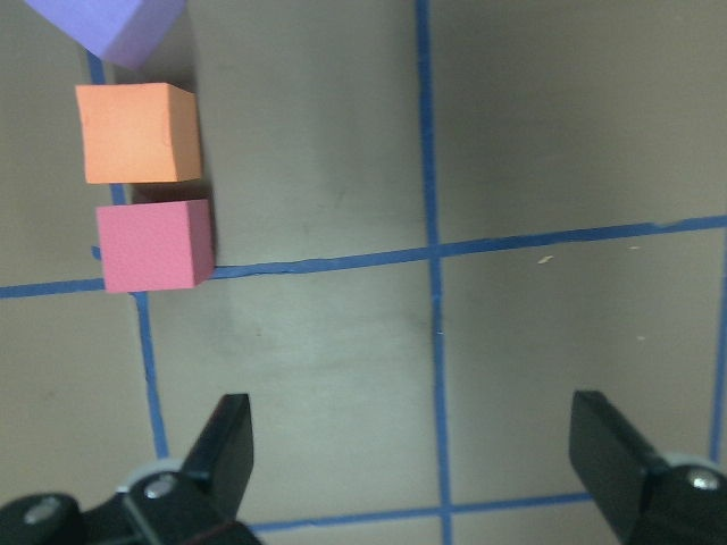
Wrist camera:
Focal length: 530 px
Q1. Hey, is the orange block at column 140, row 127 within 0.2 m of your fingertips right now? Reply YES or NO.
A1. NO.

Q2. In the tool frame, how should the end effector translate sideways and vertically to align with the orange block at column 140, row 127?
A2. 0.166 m to the left / 0.091 m up.

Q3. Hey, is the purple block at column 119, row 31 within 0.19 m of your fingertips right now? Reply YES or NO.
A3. NO.

